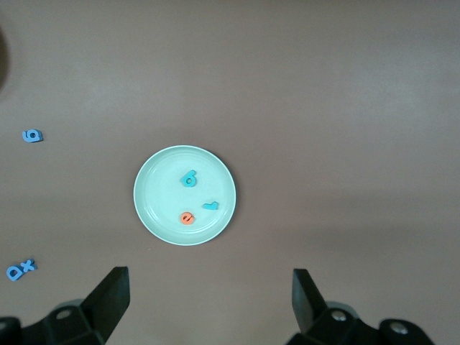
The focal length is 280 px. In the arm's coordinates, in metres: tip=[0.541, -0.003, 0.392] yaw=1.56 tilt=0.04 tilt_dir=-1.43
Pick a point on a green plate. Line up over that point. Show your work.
Green plate: pixel (167, 193)
Going straight down, the gripper lands at: (231, 181)
Error right in the picture ~ -0.129 m
Error up in the picture ~ -0.027 m
Picture right, in the arm's axes = (cos(yaw), sin(yaw)) = (cos(1.56), sin(1.56)) = (0.011, 1.000)
Picture up, in the arm's axes = (-sin(yaw), cos(yaw)) = (-1.000, 0.011)
Move = error right * picture right + error up * picture up = -0.129 * (0.011, 1.000) + (-0.027) * (-1.000, 0.011) = (0.026, -0.129) m
New position = tip + move = (0.541, -0.003) + (0.026, -0.129) = (0.567, -0.132) m
Length of the move = sqrt(0.026**2 + (-0.129)**2) = 0.132 m
Lined up before the move (within 0.02 m)? 0.132 >= 0.02, so no
